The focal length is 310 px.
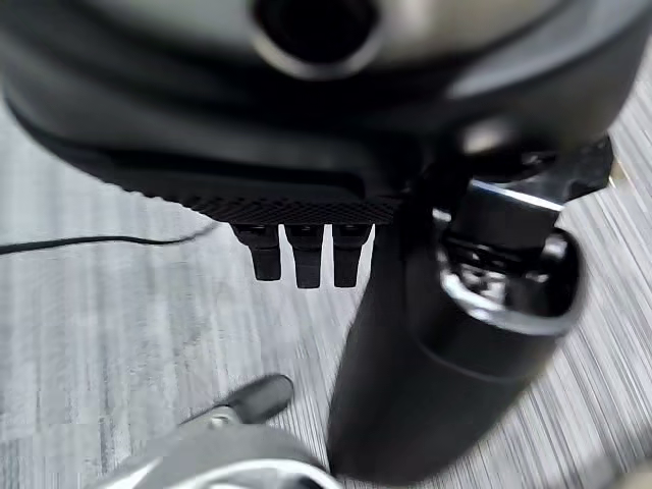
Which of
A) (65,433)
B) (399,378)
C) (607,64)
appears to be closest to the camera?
(607,64)

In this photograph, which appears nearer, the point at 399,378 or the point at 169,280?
the point at 399,378

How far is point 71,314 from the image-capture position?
598 mm

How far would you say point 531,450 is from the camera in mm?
575

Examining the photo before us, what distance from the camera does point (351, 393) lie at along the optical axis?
0.091 meters

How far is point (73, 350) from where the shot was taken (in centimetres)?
57.5

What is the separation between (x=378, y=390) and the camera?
8.2 cm

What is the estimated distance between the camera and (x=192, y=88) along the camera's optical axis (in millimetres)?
47

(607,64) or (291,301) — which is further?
(291,301)

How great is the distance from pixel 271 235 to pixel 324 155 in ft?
0.242

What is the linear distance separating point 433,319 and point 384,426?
1.69 inches

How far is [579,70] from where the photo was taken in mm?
46

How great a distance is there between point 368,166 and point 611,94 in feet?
0.136

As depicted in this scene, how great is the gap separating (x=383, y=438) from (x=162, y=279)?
659 millimetres

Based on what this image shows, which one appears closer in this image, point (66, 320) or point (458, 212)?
point (458, 212)

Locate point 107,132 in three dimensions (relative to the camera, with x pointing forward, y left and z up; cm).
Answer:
(5.3, 4.0, 2.1)

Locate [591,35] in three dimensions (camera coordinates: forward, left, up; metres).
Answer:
(0.043, -0.035, 0.031)

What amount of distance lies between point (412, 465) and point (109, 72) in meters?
0.117

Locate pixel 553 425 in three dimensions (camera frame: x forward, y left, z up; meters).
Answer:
(0.594, -0.409, -0.324)

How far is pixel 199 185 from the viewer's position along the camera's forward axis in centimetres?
6.3

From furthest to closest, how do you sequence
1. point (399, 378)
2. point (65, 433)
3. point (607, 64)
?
point (65, 433) → point (399, 378) → point (607, 64)

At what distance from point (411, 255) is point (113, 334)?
0.705 meters

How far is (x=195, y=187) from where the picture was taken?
0.209 ft
